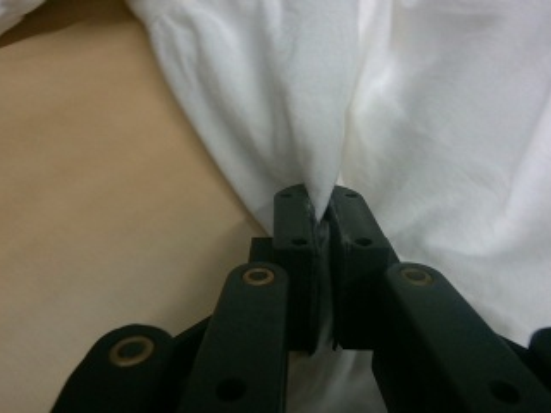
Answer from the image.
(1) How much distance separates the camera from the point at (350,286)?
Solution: Looks like 8 cm.
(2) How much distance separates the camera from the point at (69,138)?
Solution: Looks like 13 cm.
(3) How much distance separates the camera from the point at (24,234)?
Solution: Looks like 11 cm.
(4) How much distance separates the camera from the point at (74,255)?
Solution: Looks like 11 cm.
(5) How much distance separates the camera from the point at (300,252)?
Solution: Looks like 8 cm.
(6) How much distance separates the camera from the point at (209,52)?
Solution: Looks like 12 cm.
